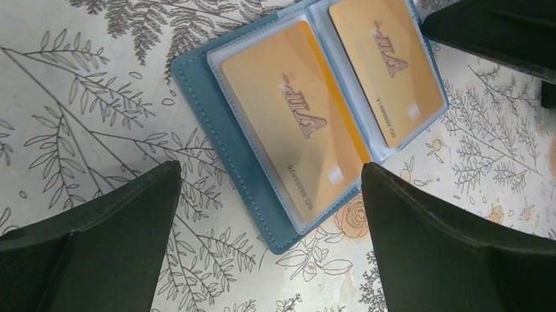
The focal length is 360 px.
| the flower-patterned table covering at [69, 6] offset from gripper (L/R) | Left: 0.077 metres. |
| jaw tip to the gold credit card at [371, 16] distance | 0.107 metres. |
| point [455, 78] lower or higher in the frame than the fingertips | Higher. |
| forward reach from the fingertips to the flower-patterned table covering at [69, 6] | 0.040 metres. |
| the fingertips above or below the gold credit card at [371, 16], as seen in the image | Below. |
